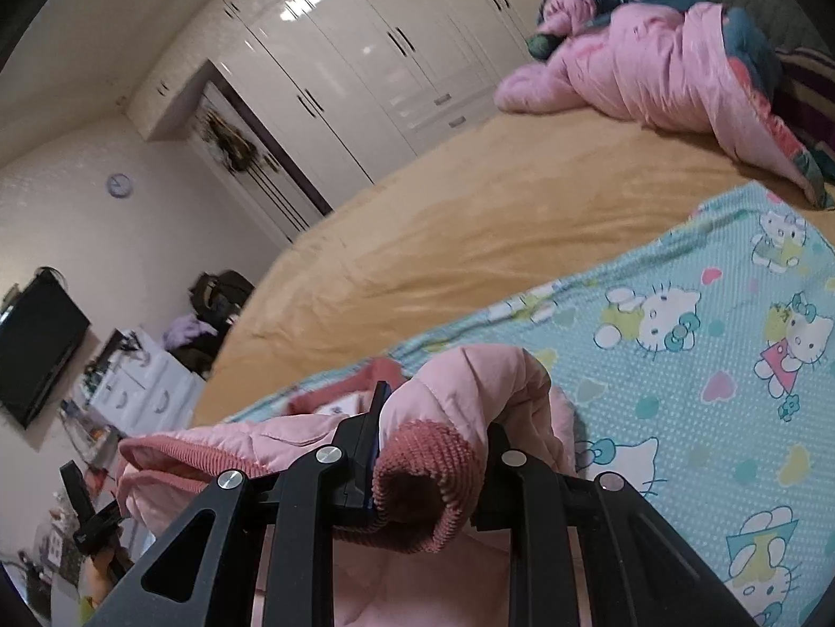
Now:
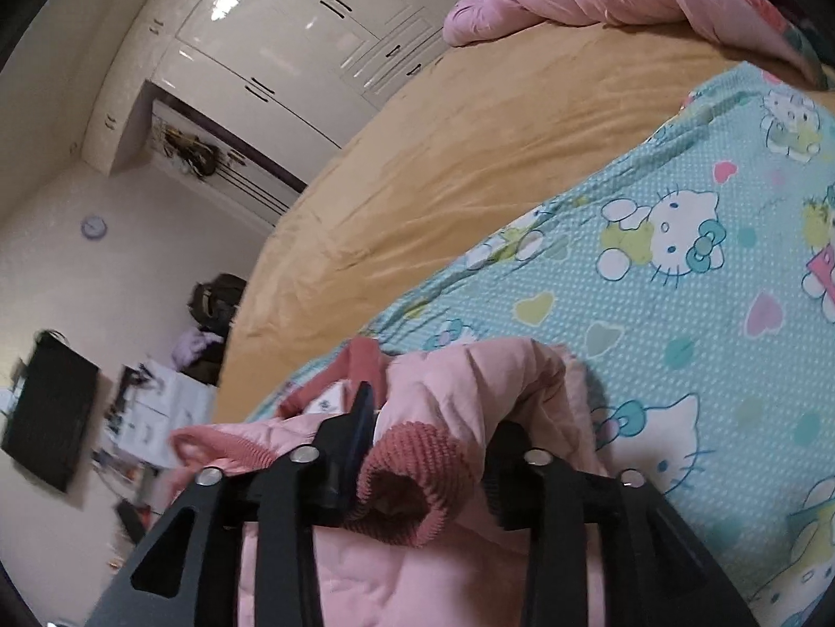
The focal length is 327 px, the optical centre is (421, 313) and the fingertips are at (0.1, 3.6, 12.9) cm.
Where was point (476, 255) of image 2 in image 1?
[498, 311]
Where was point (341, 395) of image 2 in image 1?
[356, 405]
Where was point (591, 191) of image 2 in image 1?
[601, 276]
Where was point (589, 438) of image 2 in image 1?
[570, 455]
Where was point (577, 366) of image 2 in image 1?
[567, 404]
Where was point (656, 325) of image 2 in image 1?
[632, 385]
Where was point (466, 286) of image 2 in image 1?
[485, 335]
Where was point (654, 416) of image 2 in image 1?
[622, 451]
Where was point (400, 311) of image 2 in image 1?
[422, 343]
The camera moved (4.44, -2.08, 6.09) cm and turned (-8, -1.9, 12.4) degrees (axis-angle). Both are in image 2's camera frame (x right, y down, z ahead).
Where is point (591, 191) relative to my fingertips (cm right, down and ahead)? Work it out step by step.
Match in image 1: (601, 276)
Lens distortion: large, but it mostly cancels out here
With the camera's turn undone = (601, 276) rotated by (8, 1.9, -12.4) degrees = (604, 186)
Parallax in x = 604 − 591 = 13 px
Pixels from centre = 604 − 421 = 183 px
Depth = (focal length × move right − pixels from centre × move ahead) ÷ parallax = (327 × 4.44 − 183 × 6.09) ÷ 13 = (1451.88 − 1114.47) ÷ 13 = 337.41 ÷ 13 = 26.0 cm
Right of the camera ≈ 16.0 cm
Down from the camera ≈ -11.4 cm
From the fingertips = (right, down, depth) − fingertips = (16.0, -11.4, 26.0) − (0.1, 3.6, 12.9) = (15.9, -15.0, 13.1) cm
Between the fingers? no
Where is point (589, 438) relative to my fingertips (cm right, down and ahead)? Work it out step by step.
Match in image 1: (570, 455)
Lens distortion: large, but it mostly cancels out here
With the camera's turn undone = (570, 455) rotated by (8, 1.9, -12.4) degrees = (598, 371)
Parallax in y = 371 − 438 = -67 px
Pixels from centre = 371 − 313 = 58 px
Depth = (focal length × move down − pixels from centre × move ahead) ÷ parallax = (327 × (-2.08) − 58 × 6.09) ÷ (-67) = (-680.16 − 353.22) ÷ (-67) = -1033.38 ÷ (-67) = 15.4 cm
Right of the camera ≈ 9.3 cm
Down from the camera ≈ 6.9 cm
From the fingertips = (right, down, depth) − fingertips = (9.3, 6.9, 15.4) − (0.1, 3.6, 12.9) = (9.2, 3.3, 2.5) cm
Between the fingers? no
